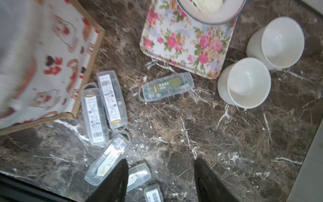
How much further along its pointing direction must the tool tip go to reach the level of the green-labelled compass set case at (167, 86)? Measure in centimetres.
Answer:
Approximately 20.1 cm.
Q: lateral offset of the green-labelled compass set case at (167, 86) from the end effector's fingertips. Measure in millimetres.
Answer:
Roughly 13 mm to the right.
